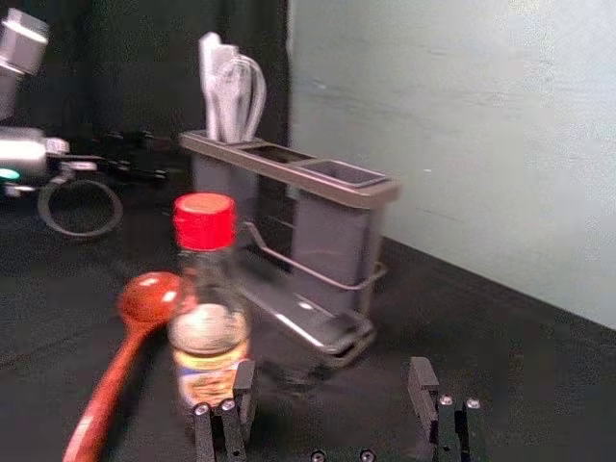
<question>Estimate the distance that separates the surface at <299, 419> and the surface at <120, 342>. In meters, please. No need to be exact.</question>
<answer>0.18</answer>
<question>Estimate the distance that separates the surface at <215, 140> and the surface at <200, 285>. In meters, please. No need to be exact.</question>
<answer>0.24</answer>
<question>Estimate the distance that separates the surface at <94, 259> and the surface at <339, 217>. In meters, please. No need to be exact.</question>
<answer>0.33</answer>
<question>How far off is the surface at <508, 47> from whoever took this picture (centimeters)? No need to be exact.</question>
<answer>67</answer>
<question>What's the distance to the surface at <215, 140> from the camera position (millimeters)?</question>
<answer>407</answer>
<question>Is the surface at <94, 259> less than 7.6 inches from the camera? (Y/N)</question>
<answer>N</answer>
